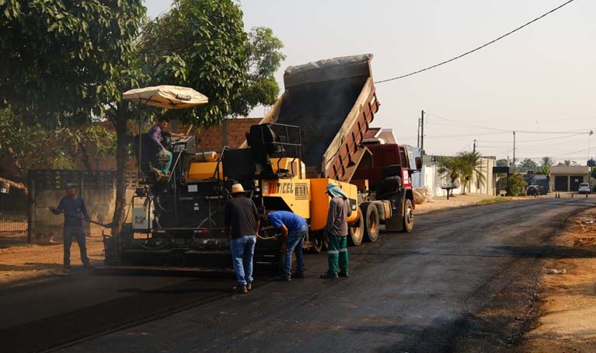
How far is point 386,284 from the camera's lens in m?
10.6

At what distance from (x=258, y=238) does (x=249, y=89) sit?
16646mm

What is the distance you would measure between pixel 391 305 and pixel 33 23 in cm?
883

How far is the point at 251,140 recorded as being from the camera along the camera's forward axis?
1218 centimetres

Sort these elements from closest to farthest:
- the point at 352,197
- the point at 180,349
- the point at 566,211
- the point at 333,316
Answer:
the point at 180,349, the point at 333,316, the point at 352,197, the point at 566,211

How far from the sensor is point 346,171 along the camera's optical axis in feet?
51.7

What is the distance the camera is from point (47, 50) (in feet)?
42.8

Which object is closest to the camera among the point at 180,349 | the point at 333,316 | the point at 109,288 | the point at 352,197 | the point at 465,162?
the point at 180,349

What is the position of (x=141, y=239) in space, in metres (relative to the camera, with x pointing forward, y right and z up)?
(12.47, -3.05, -1.21)

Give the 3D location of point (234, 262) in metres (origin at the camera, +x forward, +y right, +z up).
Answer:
(10.07, -1.00, -1.35)

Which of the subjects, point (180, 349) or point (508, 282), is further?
point (508, 282)

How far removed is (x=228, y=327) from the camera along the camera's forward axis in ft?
25.3

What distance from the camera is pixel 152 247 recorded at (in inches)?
481

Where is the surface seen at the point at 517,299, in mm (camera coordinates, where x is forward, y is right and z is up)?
(9606, 3305, -1851)

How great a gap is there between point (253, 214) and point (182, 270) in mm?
2055

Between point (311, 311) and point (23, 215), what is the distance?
12.1 metres

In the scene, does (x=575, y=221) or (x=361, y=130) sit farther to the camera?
(x=575, y=221)

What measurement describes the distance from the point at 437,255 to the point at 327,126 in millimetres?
4101

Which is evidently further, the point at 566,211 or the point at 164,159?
the point at 566,211

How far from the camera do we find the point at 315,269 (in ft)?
40.5

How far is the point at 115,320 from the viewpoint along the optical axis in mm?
8068

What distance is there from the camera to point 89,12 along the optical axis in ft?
43.7

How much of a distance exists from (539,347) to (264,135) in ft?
21.5
